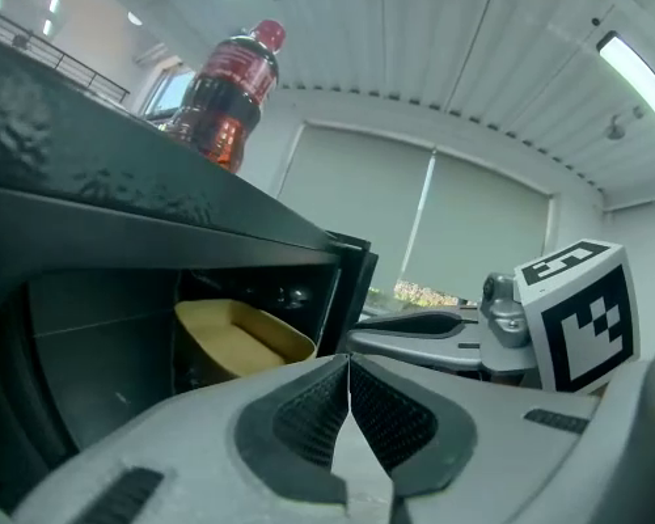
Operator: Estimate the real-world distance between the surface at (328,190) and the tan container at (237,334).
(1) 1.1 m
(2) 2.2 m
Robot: (2) 2.2 m
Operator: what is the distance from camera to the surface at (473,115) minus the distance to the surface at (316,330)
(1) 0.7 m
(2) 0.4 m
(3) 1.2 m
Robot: (3) 1.2 m
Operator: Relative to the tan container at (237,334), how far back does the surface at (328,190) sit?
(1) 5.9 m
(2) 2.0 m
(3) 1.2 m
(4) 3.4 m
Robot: (2) 2.0 m
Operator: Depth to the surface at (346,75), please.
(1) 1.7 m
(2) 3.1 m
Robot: (1) 1.7 m
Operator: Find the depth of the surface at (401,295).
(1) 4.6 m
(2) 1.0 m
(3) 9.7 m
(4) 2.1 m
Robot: (4) 2.1 m
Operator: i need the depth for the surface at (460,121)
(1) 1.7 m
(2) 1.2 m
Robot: (1) 1.7 m
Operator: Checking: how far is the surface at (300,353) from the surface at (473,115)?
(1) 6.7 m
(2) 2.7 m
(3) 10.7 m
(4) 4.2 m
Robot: (2) 2.7 m
